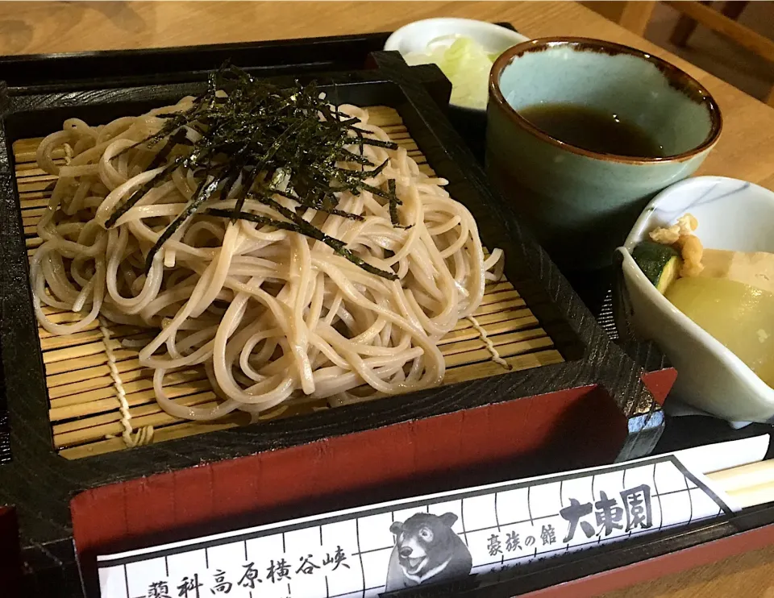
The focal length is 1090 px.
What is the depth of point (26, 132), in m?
0.409
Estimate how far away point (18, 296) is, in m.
0.348
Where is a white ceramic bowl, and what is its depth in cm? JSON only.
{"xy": [452, 26], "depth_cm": 54.9}
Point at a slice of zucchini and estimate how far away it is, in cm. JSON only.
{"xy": [658, 263], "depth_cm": 39.4}
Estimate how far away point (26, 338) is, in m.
0.338
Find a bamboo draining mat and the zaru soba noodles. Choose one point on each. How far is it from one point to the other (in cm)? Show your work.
Bamboo draining mat: at (98, 392), depth ~ 34.5 cm
Zaru soba noodles: at (260, 246), depth ~ 36.0 cm
Difference in the image plane ~ 6.8 cm
Depth difference = 36.0 - 34.5 = 1.5 cm
Total distance = sqrt(difference in the image plane**2 + depth difference**2) = sqrt(6.8**2 + 1.5**2) = 7.0 cm
